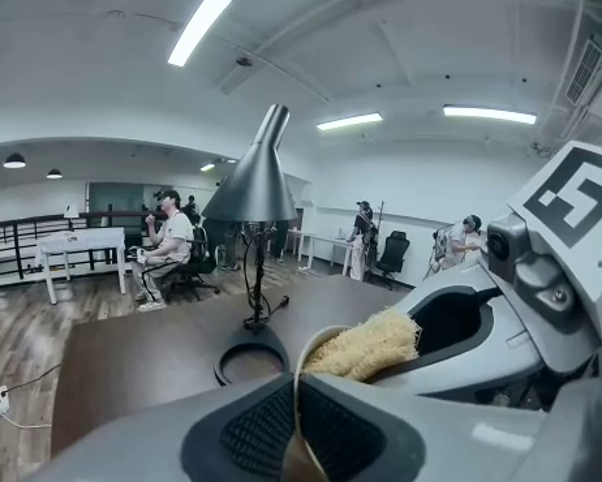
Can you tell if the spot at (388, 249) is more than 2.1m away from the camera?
yes

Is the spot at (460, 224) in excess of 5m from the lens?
no

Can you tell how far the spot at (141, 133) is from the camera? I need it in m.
2.35m

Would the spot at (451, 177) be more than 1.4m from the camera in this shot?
yes

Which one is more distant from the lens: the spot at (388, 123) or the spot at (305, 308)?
the spot at (388, 123)

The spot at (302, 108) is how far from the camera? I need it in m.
3.49m

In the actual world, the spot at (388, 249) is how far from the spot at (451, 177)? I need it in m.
1.75m

